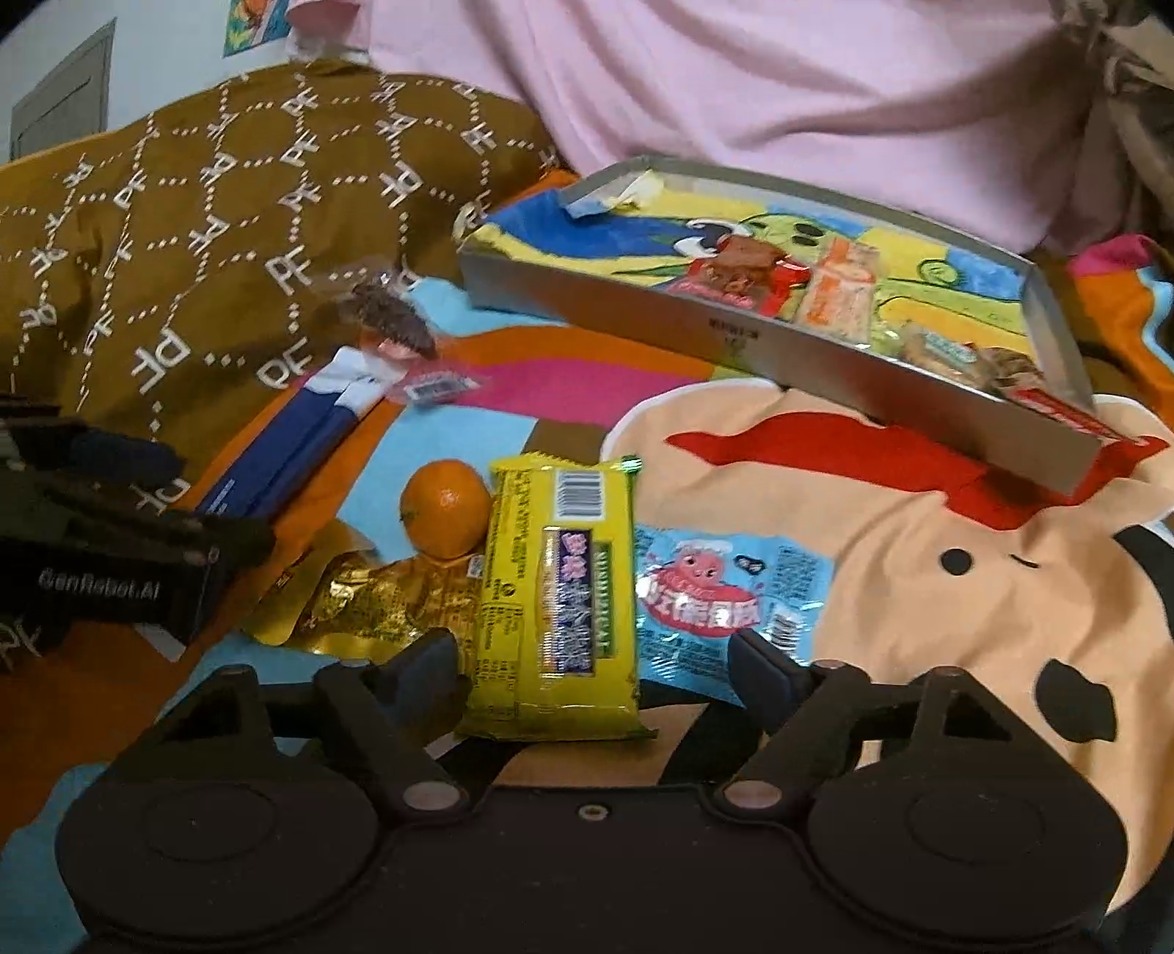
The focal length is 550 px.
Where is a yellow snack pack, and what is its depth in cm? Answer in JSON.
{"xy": [557, 601], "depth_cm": 17.3}
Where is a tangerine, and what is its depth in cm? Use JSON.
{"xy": [444, 505], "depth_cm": 19.0}
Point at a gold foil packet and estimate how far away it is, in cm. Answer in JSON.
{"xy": [366, 609], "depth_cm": 17.8}
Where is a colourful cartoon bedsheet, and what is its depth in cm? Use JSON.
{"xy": [916, 587], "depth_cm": 17.0}
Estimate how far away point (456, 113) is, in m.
0.348
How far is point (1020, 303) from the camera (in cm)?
30.5
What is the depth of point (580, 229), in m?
0.365
